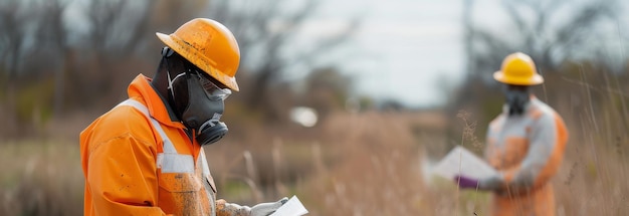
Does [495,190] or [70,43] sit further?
[70,43]

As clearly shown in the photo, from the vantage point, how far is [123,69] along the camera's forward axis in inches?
920

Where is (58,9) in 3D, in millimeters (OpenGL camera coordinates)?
(-6561, 2526, -23641)

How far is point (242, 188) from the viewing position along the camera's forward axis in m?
14.6

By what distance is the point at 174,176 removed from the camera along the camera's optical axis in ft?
11.3

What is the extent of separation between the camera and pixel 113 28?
25266mm

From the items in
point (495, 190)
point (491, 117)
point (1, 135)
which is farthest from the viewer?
point (491, 117)

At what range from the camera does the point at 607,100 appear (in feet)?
16.4

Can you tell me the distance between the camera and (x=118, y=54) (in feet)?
79.4

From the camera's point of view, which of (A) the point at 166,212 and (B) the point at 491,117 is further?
(B) the point at 491,117

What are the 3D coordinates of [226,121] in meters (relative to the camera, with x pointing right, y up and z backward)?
(-2.37, -0.35, -24.88)

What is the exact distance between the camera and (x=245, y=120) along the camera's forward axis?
25891 mm

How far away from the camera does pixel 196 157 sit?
3662mm

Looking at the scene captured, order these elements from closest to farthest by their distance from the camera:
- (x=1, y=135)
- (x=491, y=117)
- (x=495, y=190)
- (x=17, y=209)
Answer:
(x=495, y=190) < (x=17, y=209) < (x=1, y=135) < (x=491, y=117)

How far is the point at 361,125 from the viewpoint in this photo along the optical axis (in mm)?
15781

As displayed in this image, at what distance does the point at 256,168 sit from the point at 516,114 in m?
11.3

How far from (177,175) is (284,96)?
1057 inches

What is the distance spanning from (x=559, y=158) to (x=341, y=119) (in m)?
14.7

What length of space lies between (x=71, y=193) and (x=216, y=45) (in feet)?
22.2

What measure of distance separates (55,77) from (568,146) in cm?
1848

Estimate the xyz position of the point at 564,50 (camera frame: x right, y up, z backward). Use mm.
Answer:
(3406, 781, -12570)

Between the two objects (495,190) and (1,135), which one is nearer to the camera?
(495,190)

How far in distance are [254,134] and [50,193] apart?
44.7ft
